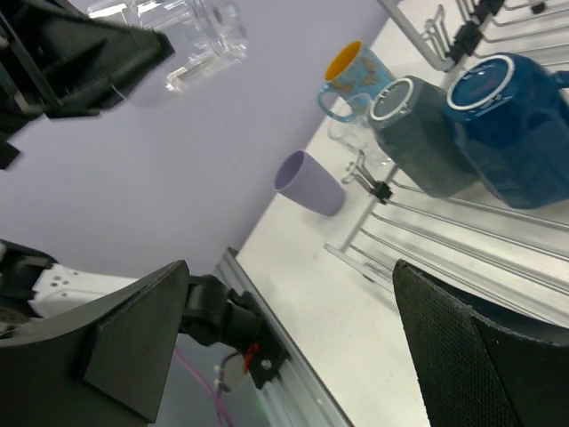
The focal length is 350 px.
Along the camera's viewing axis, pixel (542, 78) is 22.5 cm out.
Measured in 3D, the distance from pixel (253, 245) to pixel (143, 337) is 65.9 cm.
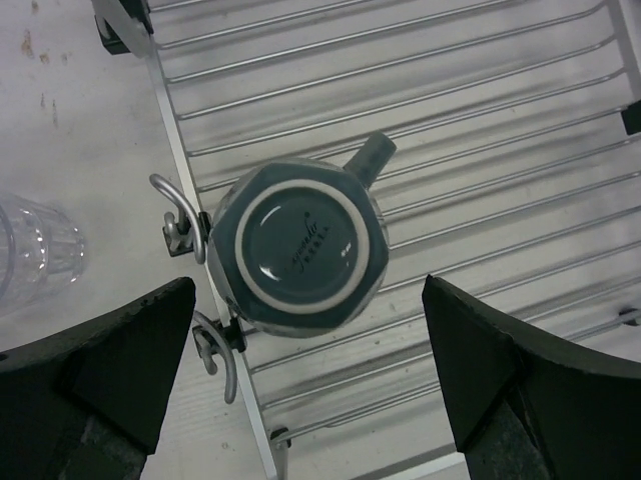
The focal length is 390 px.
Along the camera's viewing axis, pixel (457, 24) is 31.1 cm out.
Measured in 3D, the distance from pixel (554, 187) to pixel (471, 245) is 8.5 cm.
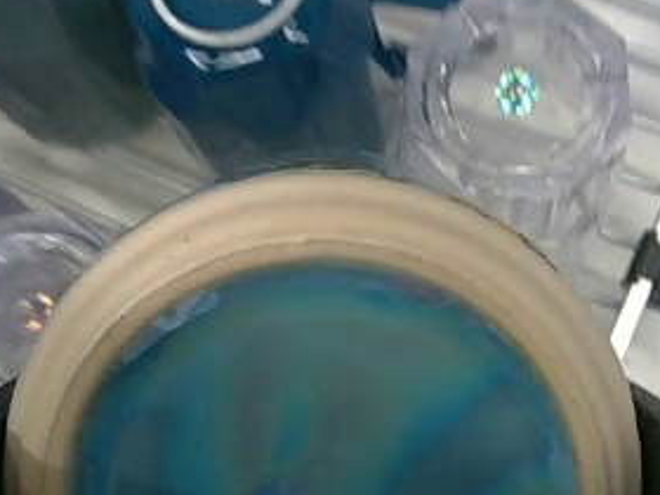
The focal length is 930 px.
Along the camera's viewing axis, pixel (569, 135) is 26.3 cm out.
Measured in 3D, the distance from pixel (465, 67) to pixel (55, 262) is 13.3 cm.
